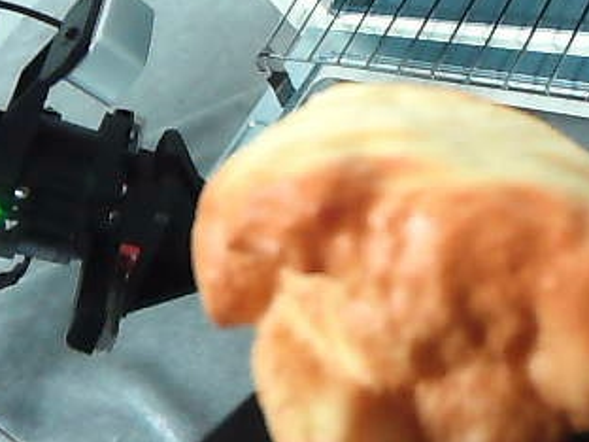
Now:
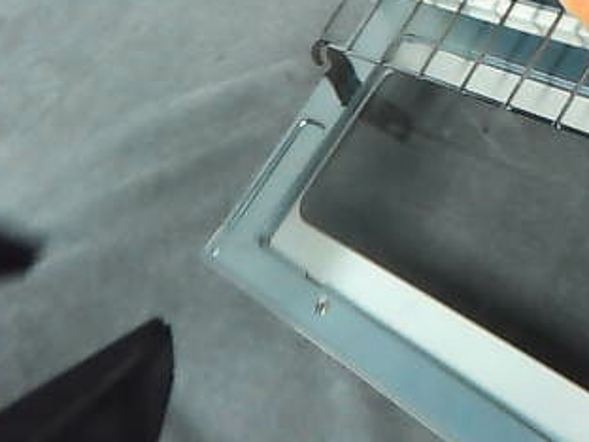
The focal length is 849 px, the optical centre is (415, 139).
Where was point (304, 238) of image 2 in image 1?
hidden
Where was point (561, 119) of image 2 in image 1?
hidden
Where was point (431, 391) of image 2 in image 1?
hidden
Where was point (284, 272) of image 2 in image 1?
hidden
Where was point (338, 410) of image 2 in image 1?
hidden
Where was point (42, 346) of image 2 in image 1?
[30, 340]
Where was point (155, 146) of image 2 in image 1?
hidden
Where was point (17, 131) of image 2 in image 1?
hidden
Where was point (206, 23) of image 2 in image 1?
[168, 80]
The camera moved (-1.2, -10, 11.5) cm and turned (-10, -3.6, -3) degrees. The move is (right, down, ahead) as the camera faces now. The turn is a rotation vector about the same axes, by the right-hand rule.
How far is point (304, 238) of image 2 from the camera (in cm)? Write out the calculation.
Match in image 1: hidden, so can't triangulate
Depth by eye ≈ 38.7 cm
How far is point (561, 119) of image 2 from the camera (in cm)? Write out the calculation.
Match in image 1: hidden, so can't triangulate
Depth by eye ≈ 38.1 cm
